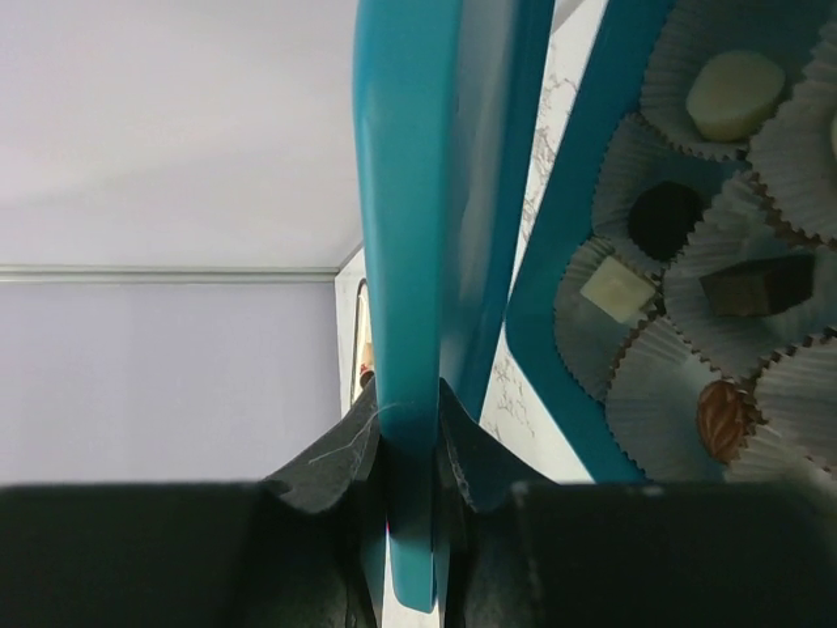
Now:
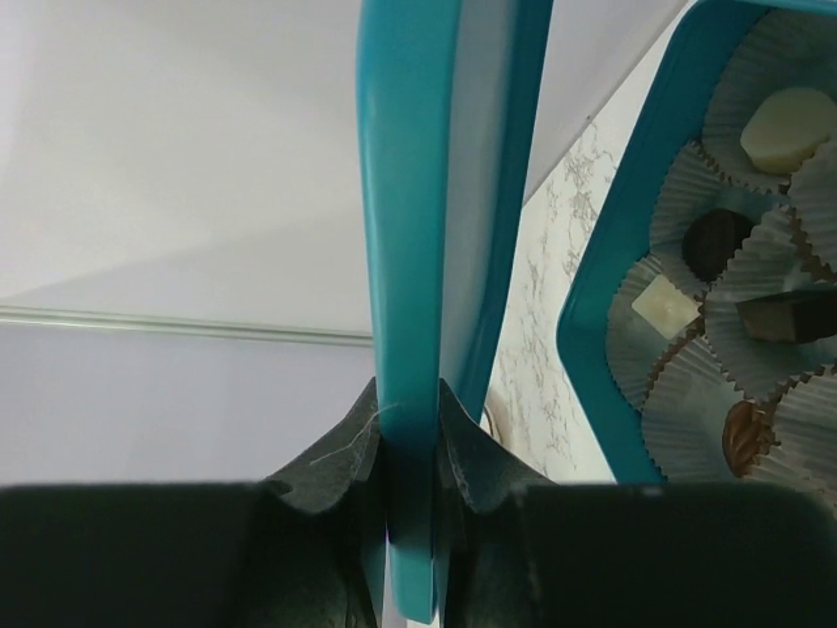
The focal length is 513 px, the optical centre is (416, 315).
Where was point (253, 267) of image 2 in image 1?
[142, 209]
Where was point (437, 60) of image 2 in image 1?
moved
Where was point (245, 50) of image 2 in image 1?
out of view
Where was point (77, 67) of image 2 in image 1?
out of view
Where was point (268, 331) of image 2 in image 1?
[171, 274]
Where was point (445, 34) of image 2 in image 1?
moved
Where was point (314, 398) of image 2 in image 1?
[231, 343]
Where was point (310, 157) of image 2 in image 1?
[200, 79]
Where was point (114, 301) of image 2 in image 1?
out of view
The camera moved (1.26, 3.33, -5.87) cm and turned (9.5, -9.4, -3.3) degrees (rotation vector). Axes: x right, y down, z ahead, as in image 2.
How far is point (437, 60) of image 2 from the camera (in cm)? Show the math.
In image 1: it moved, so can't triangulate
Depth ≈ 6.6 cm
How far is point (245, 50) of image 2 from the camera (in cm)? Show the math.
In image 1: out of view, so can't triangulate
Depth ≈ 36.9 cm
